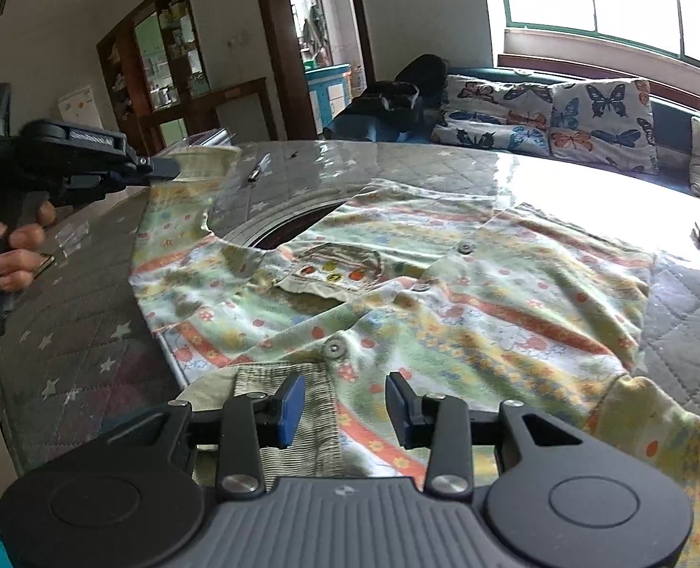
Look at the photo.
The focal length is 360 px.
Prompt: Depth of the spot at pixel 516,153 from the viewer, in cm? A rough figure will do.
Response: 144 cm

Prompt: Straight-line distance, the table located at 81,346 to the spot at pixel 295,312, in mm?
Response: 227 mm

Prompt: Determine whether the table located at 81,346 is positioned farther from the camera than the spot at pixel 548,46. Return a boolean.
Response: false

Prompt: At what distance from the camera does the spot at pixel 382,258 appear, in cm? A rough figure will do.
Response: 30 cm

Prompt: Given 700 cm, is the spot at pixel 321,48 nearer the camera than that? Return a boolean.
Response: true

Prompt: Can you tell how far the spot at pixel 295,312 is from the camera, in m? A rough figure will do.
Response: 0.27 m

